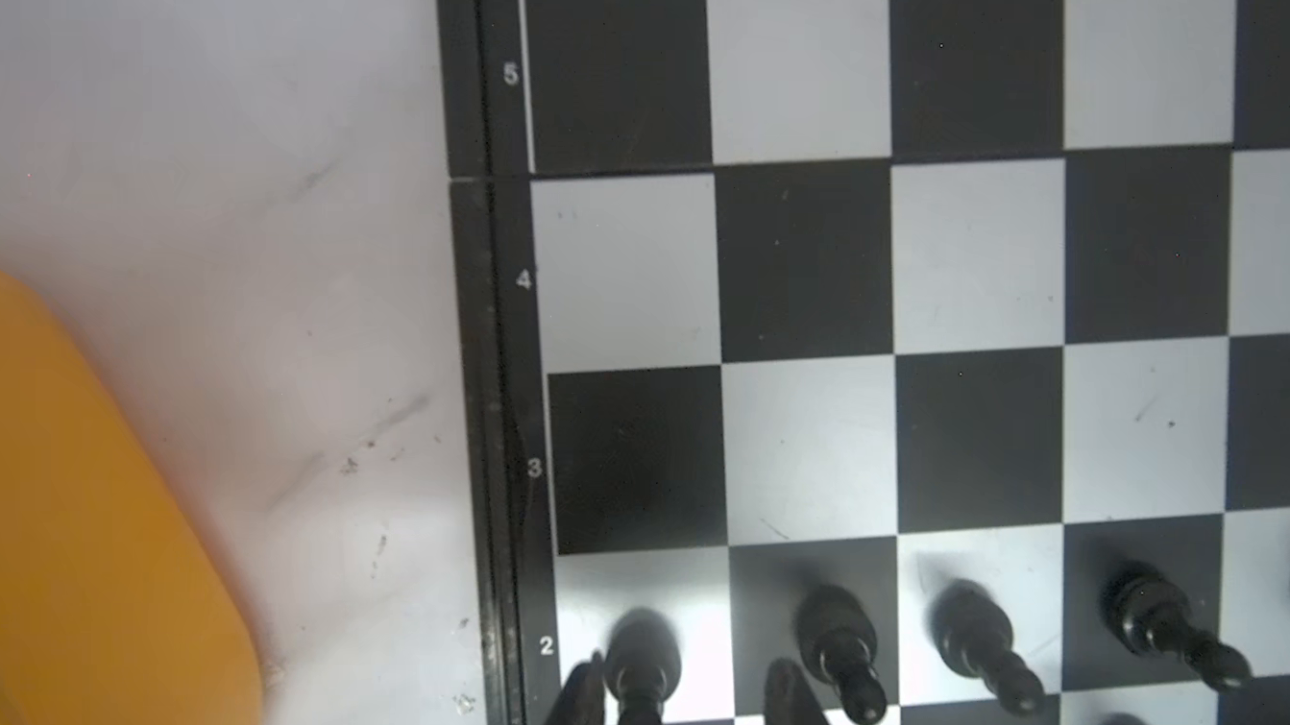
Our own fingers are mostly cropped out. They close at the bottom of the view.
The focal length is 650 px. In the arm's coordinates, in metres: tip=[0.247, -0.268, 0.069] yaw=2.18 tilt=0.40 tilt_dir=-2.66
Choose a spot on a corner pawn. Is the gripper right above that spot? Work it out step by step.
Corner pawn: at (642, 656)
Where the gripper would land: (672, 583)
Error right in the image ≈ -0.006 m
Error up in the image ≈ -0.012 m
Image right, in the arm's axes = (cos(yaw), sin(yaw)) = (cos(2.18), sin(2.18)) = (-0.572, 0.820)
Image up, in the arm's axes = (-sin(yaw), cos(yaw)) = (-0.820, -0.572)
Move = error right × image right + error up × image up = -0.006 × (-0.572, 0.820) + (-0.012) × (-0.820, -0.572) = (0.013, 0.002) m
Goal = tip + move = (0.247, -0.268) + (0.013, 0.002) = (0.260, -0.266) m
Length of the move = √(0.013² + 0.002²) = 0.013 m
Lined up (within 0.02 m)? 0.013 < 0.02, so yes
